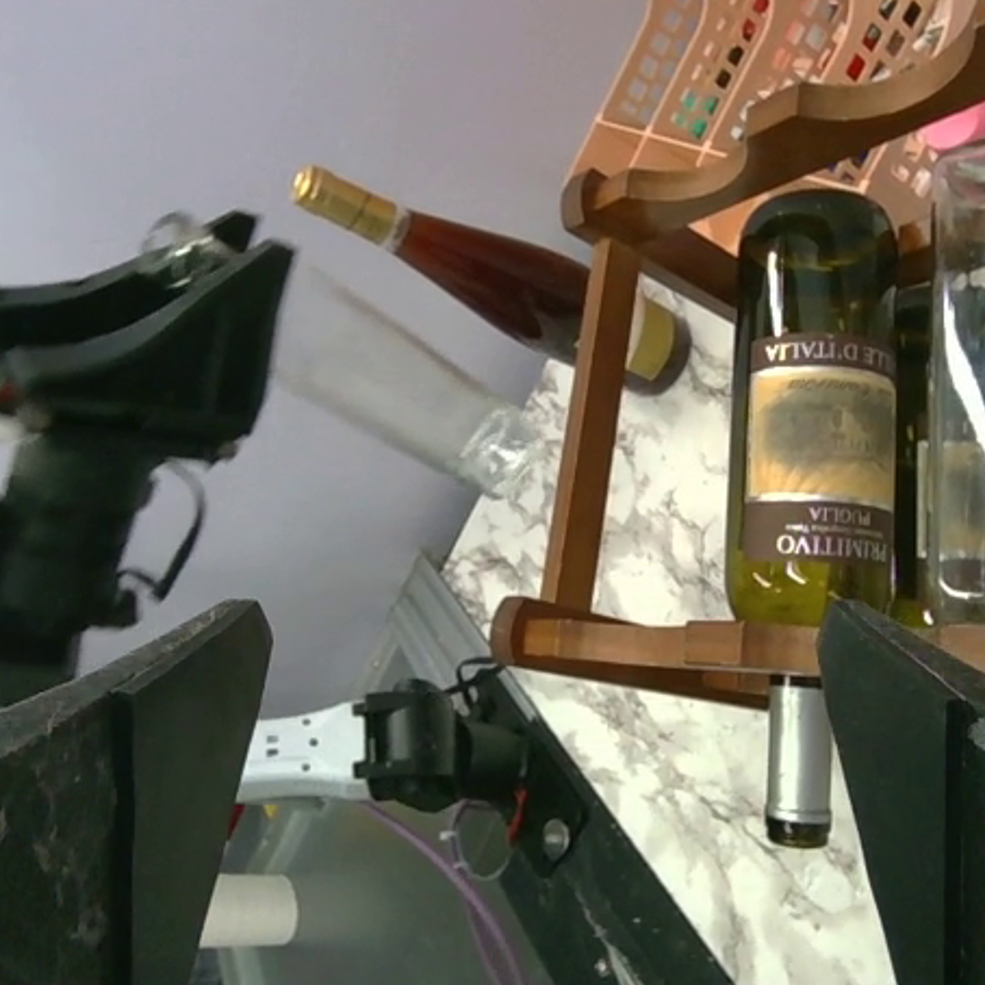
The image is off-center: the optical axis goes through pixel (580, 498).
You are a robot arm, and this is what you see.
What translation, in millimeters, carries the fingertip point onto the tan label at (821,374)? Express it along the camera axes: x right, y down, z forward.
(110, -72, 258)
